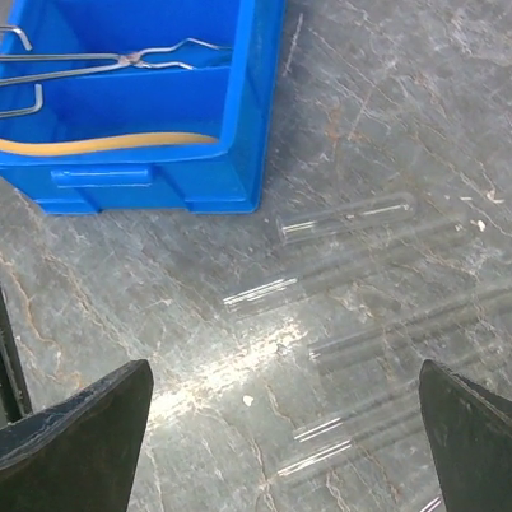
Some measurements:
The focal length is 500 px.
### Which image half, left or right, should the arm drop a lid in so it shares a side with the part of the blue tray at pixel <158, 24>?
left

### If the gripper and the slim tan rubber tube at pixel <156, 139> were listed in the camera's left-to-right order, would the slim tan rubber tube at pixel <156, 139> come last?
no

